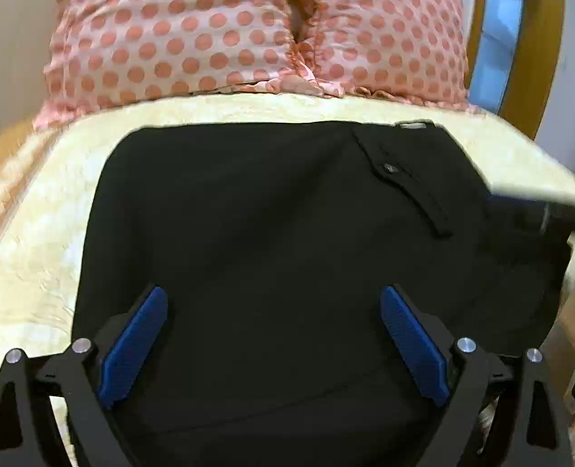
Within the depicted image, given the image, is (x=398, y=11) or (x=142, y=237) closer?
(x=142, y=237)

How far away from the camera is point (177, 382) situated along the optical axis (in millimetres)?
91

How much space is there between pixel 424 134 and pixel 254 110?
0.21 metres

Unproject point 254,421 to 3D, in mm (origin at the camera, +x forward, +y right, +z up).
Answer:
(83, -11, -68)

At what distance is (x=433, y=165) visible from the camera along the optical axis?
8.01 inches

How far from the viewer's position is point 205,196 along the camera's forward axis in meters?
0.16

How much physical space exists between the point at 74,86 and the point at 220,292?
44.6cm

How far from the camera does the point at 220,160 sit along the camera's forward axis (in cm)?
17.9

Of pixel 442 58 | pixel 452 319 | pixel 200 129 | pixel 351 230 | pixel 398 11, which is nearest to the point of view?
pixel 452 319

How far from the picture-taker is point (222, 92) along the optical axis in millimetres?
394

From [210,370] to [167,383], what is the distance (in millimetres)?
18

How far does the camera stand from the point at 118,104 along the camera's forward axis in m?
0.35

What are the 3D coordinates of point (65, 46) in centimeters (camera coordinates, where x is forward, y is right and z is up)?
(26.6, -36.7, 30.3)

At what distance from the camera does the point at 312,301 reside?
12.5 centimetres

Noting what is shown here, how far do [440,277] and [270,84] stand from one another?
0.38 metres

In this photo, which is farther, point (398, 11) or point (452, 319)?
point (398, 11)

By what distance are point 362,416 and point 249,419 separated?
4.2cm

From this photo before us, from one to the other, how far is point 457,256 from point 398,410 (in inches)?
4.10

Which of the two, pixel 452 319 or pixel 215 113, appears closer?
pixel 452 319

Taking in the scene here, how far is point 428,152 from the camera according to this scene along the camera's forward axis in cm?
21.5

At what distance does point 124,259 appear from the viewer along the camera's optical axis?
0.398ft

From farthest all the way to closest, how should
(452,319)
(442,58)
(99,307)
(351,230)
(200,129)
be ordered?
(442,58) → (200,129) → (351,230) → (452,319) → (99,307)

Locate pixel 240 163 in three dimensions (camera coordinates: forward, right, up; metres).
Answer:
(0.177, -0.031, 0.046)
